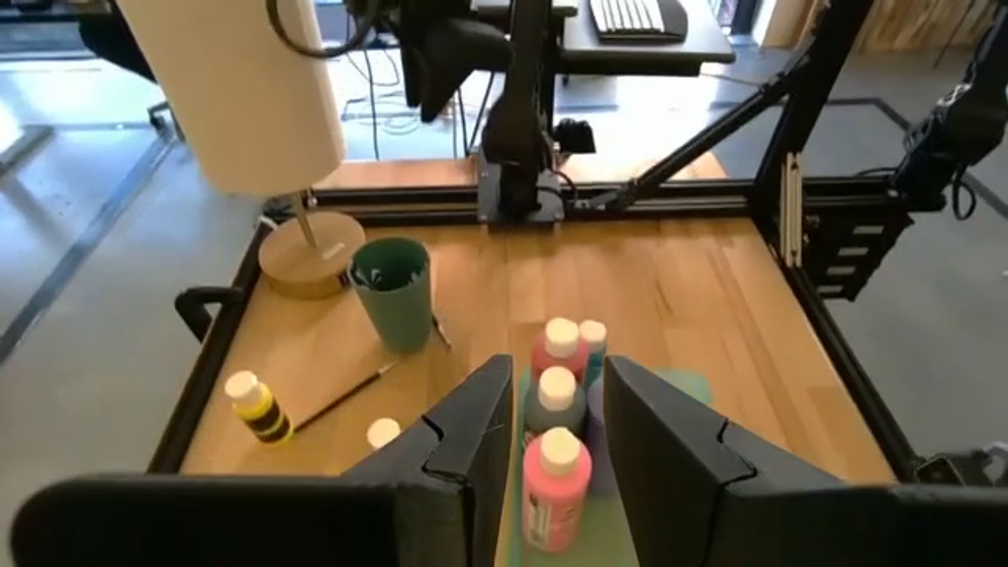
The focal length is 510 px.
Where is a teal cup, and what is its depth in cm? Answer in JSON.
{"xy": [389, 265], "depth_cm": 56.4}
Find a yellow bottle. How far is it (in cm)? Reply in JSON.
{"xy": [254, 402], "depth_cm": 46.6}
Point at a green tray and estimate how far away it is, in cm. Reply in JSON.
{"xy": [600, 520], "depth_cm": 47.1}
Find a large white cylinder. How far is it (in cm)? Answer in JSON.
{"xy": [246, 92], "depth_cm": 45.7}
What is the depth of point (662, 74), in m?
1.050
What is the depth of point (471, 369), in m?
0.586
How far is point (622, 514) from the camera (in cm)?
47.5
